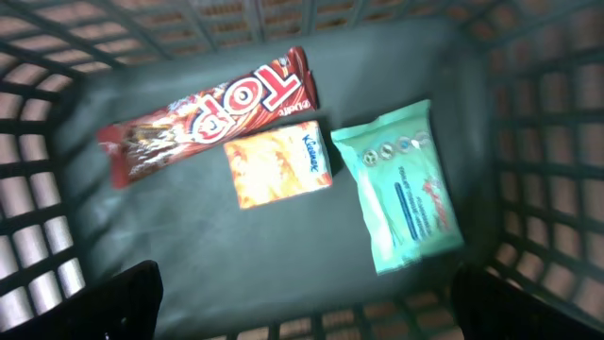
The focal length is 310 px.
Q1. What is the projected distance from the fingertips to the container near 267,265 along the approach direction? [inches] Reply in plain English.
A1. Measured along the approach axis, the fingertips are short of the container near 267,265 by 5 in.

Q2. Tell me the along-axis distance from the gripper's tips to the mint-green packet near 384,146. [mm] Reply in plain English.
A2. The forward distance from the fingertips along the gripper's axis to the mint-green packet near 384,146 is 157 mm.

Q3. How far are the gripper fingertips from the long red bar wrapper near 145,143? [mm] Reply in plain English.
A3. The distance from the fingertips to the long red bar wrapper near 145,143 is 193 mm.

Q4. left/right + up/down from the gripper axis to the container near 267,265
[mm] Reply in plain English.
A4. The in-plane displacement from the gripper axis to the container near 267,265 amounts to 31 mm left and 119 mm down.

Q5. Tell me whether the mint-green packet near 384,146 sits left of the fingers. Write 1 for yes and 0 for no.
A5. 0

